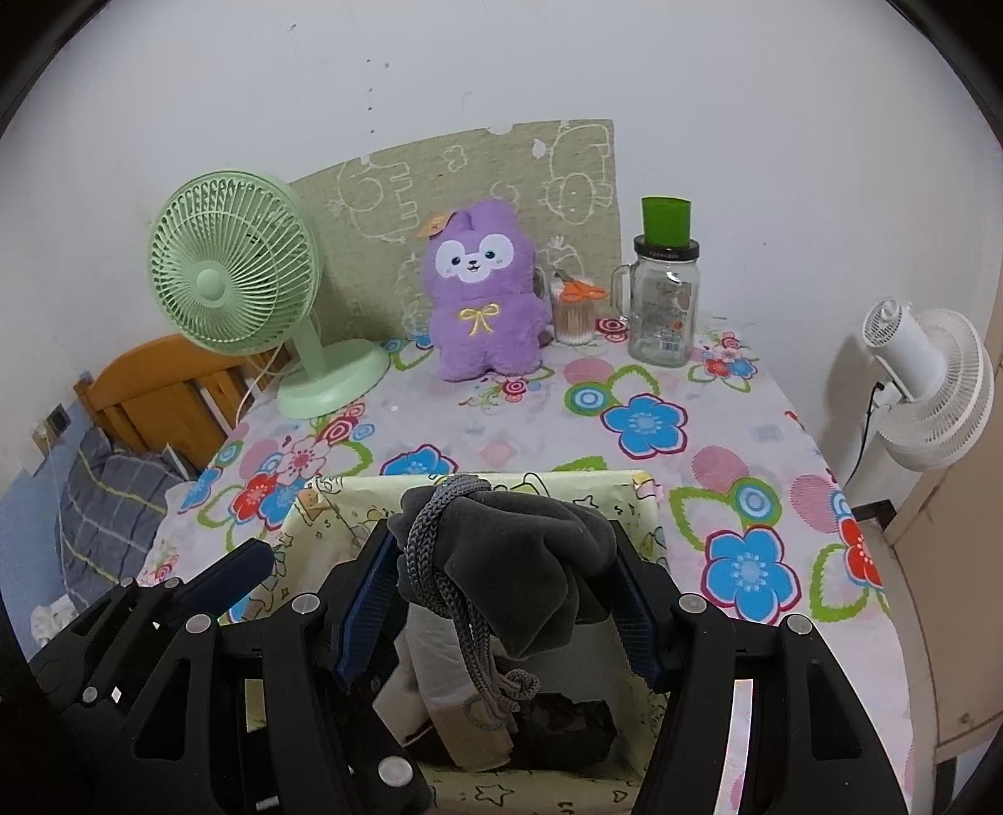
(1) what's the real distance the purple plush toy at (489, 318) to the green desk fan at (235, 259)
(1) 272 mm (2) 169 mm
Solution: 1
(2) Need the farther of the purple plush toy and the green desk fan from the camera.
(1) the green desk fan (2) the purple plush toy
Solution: 2
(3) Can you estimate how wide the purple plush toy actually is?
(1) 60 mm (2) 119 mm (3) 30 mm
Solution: 2
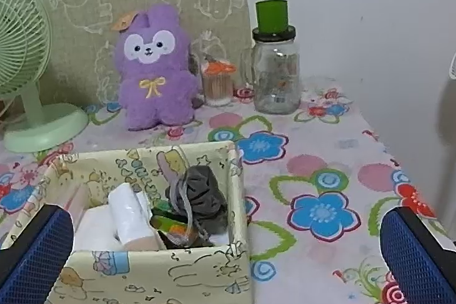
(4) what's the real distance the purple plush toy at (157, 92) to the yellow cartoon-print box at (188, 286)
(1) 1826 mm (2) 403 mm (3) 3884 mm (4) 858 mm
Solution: 2
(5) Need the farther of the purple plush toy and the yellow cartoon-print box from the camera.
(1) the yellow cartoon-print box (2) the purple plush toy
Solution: 2
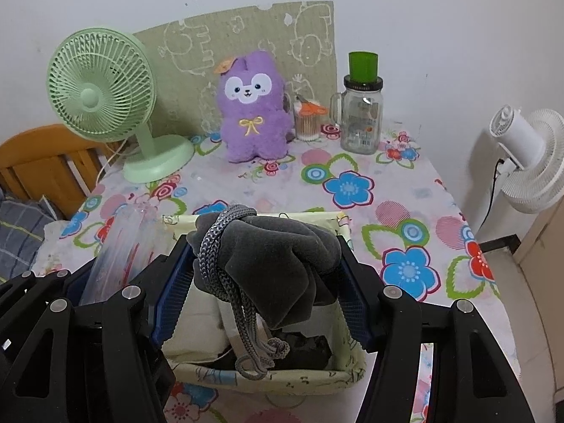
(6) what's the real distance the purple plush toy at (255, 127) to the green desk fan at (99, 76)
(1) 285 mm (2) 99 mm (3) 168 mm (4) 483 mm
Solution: 1
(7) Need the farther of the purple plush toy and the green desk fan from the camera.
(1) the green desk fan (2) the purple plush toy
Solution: 2
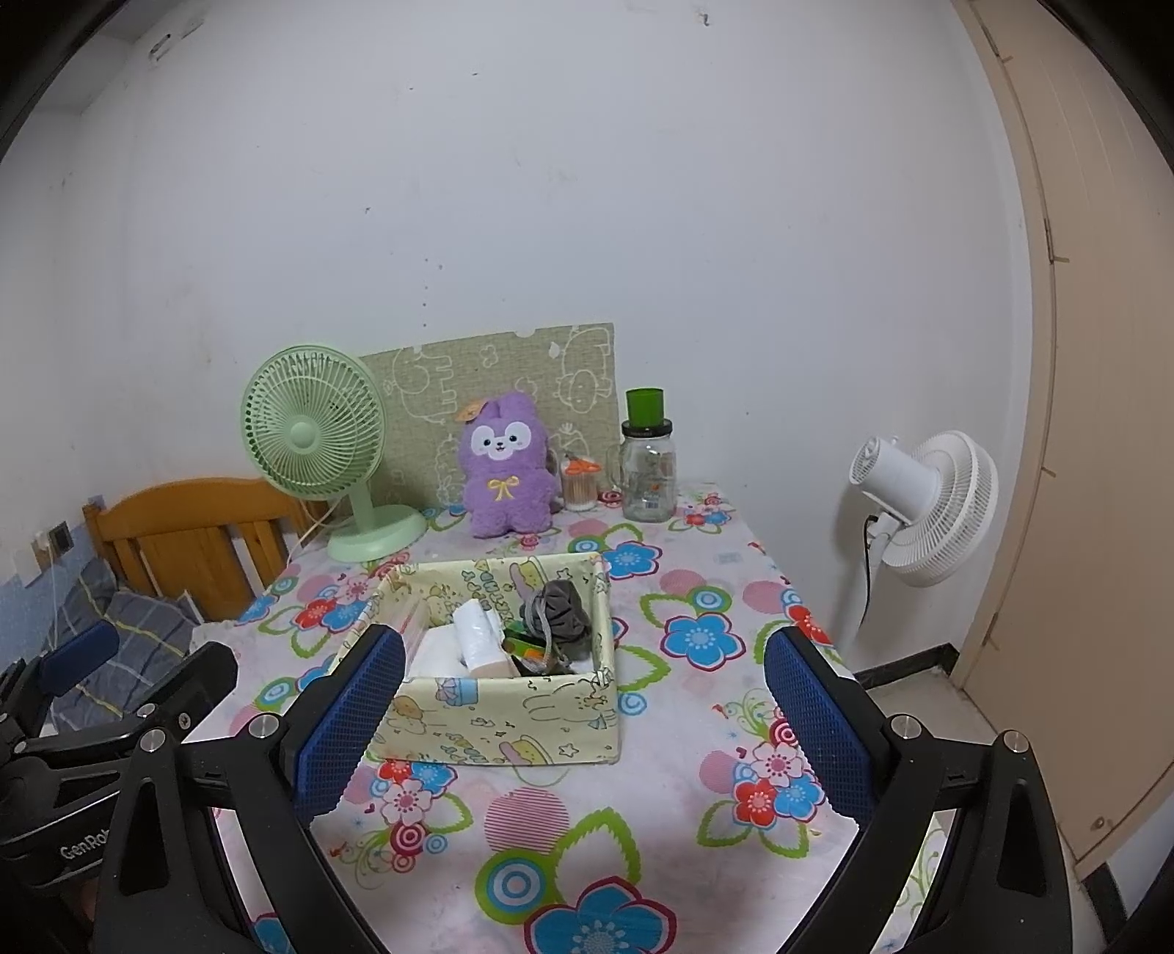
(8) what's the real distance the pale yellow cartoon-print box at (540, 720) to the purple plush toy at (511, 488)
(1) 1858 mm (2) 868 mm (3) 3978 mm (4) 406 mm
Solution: 4
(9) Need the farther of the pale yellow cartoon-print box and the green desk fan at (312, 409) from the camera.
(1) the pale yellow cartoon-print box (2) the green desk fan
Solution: 2
